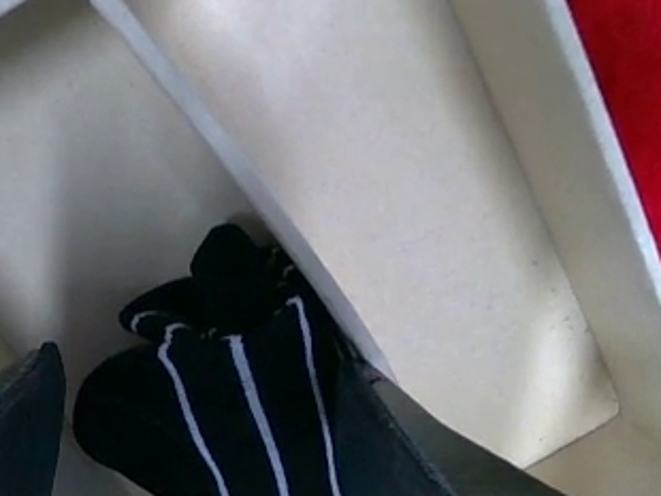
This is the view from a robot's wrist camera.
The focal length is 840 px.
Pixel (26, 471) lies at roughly 11.7 cm from the camera.
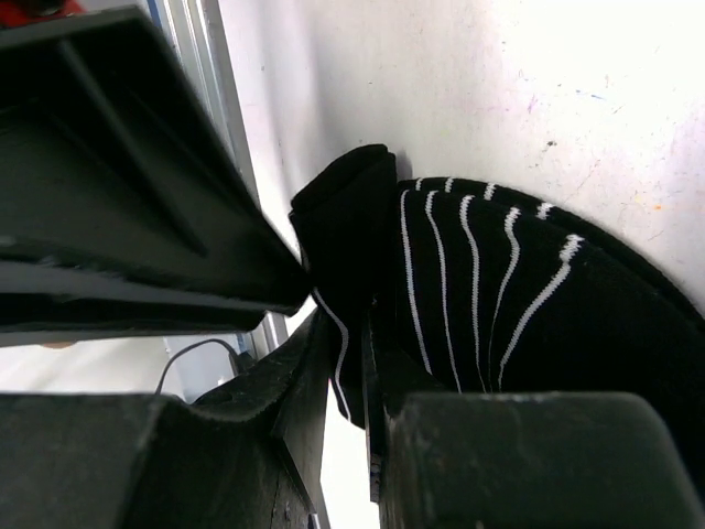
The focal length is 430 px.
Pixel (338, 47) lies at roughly 13.0 cm from the camera.
